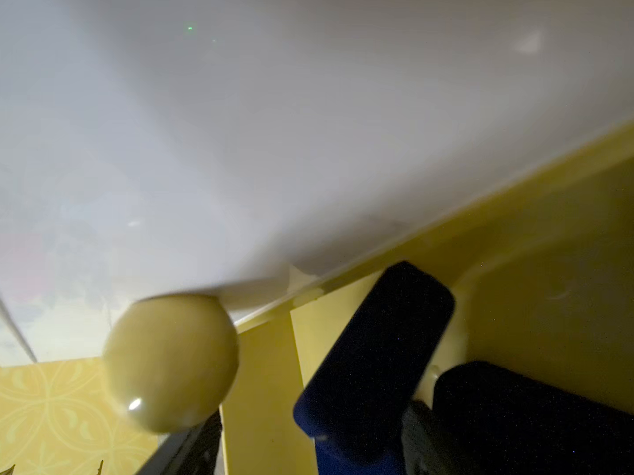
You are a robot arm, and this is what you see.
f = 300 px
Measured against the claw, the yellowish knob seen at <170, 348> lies left.
